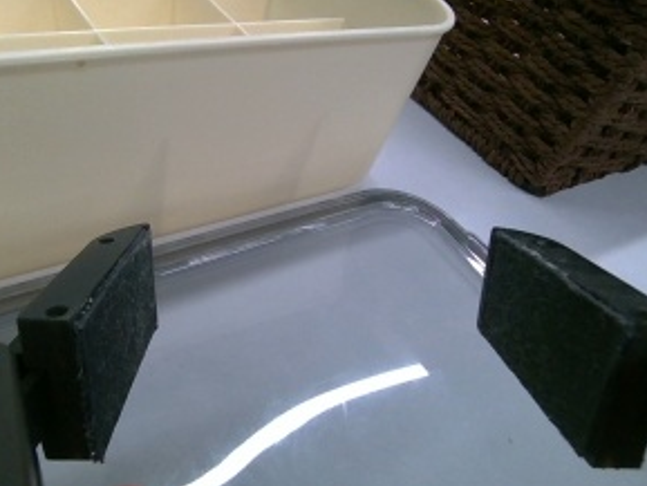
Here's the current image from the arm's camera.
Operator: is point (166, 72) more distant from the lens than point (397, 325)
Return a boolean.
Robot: false
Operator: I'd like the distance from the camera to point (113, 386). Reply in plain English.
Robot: Somewhere near 8 cm.
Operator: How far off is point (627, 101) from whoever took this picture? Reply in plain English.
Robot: Maybe 23 cm.
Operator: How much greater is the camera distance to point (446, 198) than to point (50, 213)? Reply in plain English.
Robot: Close to 11 cm.
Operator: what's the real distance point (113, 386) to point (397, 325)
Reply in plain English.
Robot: ~12 cm
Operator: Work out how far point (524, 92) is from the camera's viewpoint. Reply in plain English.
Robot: 25 cm.
